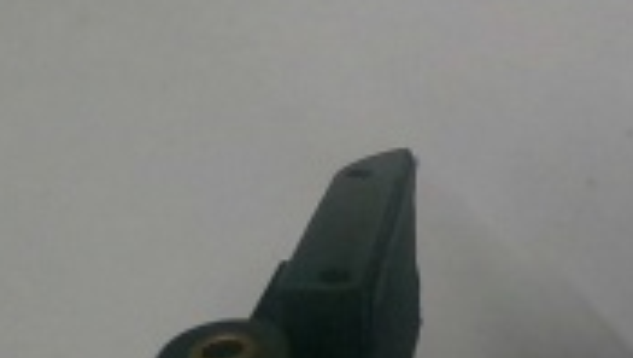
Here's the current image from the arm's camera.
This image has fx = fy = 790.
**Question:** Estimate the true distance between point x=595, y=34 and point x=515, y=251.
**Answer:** 0.053 meters

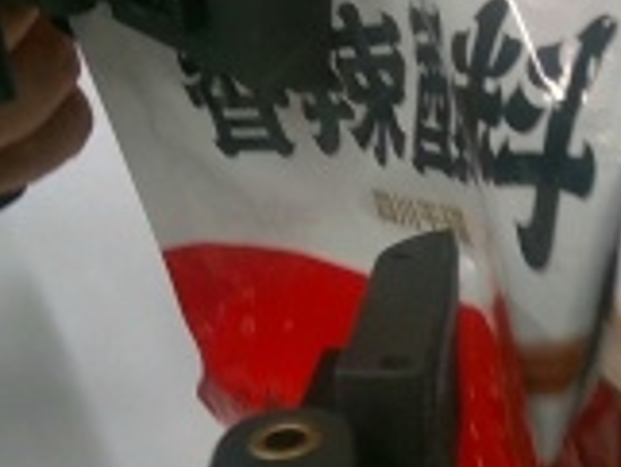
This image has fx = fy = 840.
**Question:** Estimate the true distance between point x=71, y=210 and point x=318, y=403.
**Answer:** 0.303 meters

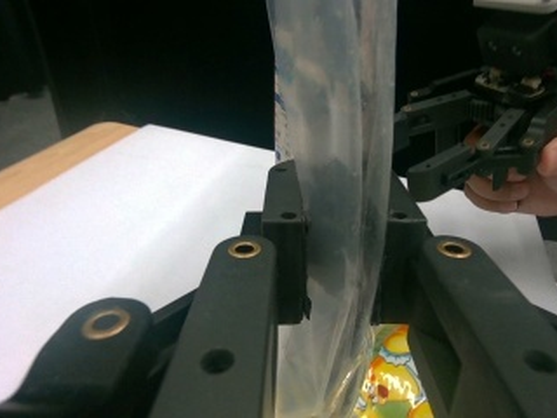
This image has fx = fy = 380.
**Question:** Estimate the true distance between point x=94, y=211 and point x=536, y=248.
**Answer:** 0.439 meters

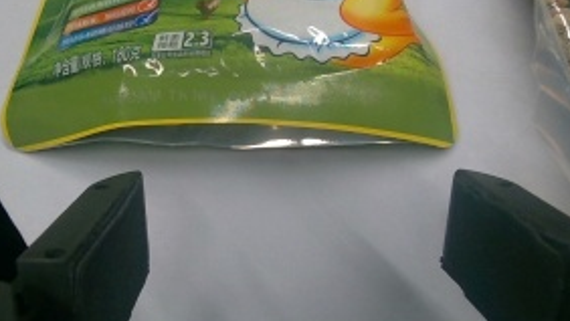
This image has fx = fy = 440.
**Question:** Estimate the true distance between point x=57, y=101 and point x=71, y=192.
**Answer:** 0.029 meters

